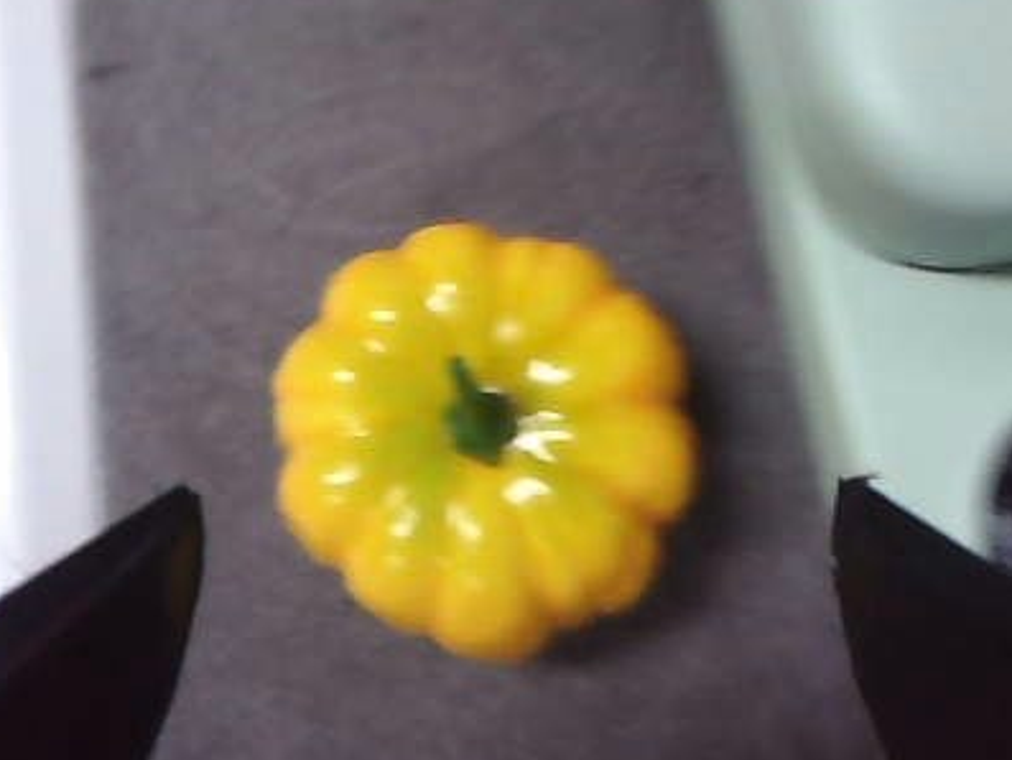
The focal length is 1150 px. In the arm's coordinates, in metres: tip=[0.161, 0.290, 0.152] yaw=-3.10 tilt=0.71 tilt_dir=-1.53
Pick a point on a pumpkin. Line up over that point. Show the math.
Pumpkin: pixel (485, 437)
Going straight down, the gripper lands at: (515, 571)
Gap right in the picture ≈ -0.005 m
Gap up in the picture ≈ 0.022 m
Picture right, in the arm's axes = (cos(yaw), sin(yaw)) = (cos(-3.10), sin(-3.10)) = (-0.999, -0.042)
Picture up, in the arm's axes = (-sin(yaw), cos(yaw)) = (0.042, -0.999)
Move = gap right * picture right + gap up * picture up = -0.005 * (-0.999, -0.042) + 0.022 * (0.042, -0.999) = (0.006, -0.022) m
New position = tip + move = (0.161, 0.290) + (0.006, -0.022) = (0.167, 0.268) m
Length of the move = sqrt(0.006^2 + (-0.022)^2) = 0.023 m
Lined up already (within 0.02 m)? 0.023 >= 0.02, so no
